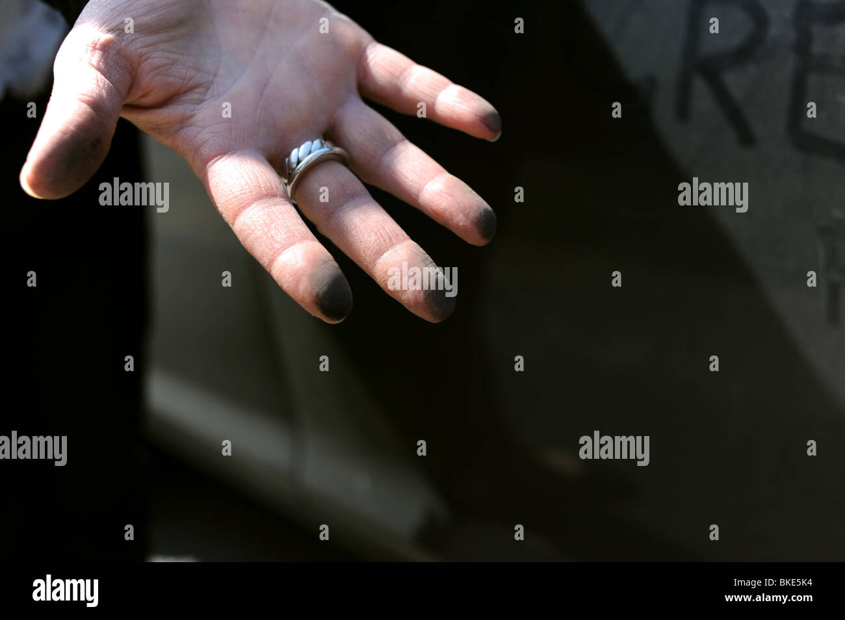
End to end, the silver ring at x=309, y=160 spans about 0.02 m.
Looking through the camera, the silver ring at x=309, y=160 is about 0.33 m away.
